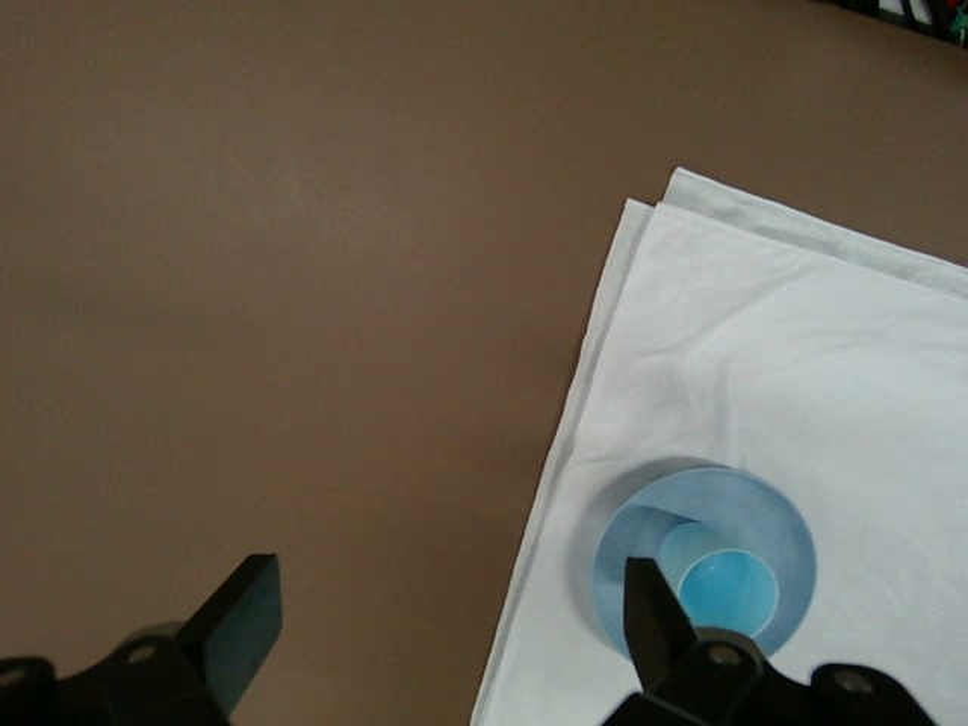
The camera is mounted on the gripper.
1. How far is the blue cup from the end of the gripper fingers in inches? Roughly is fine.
Approximately 16 inches
